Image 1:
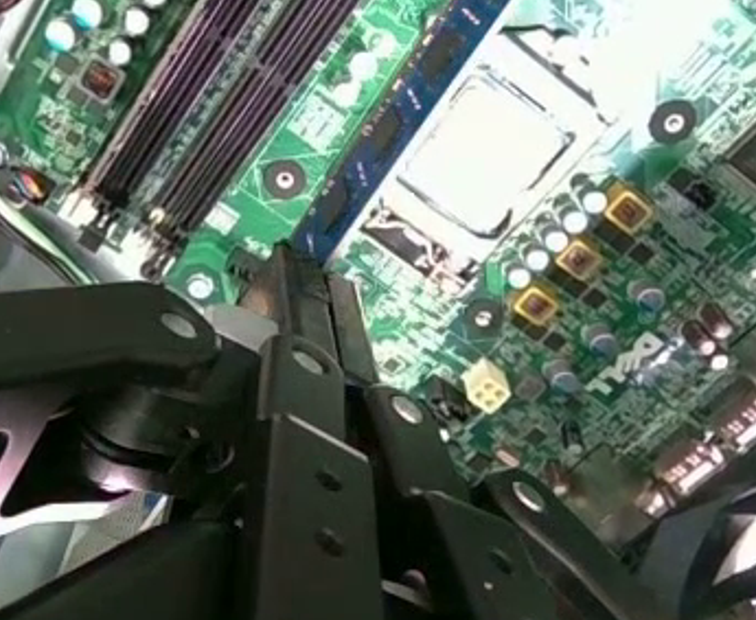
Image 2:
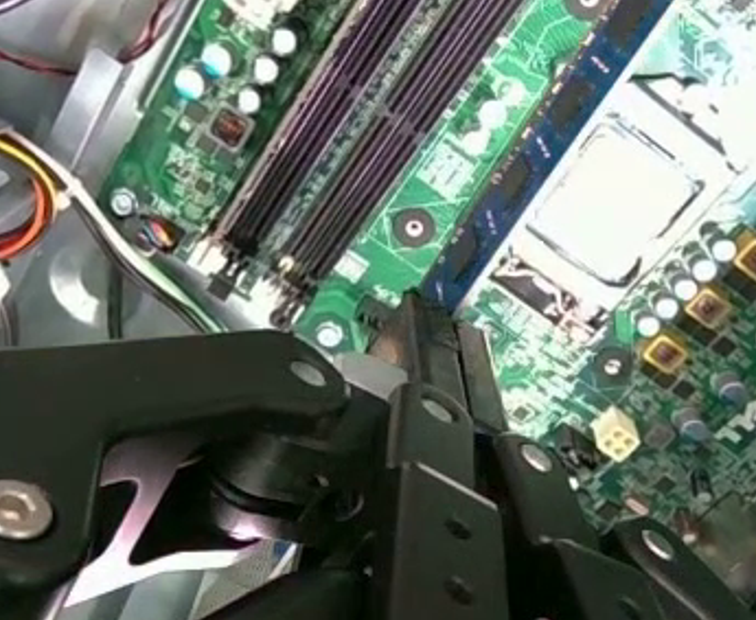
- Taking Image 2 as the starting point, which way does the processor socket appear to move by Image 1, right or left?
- Left.
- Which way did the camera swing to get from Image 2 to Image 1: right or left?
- Right.
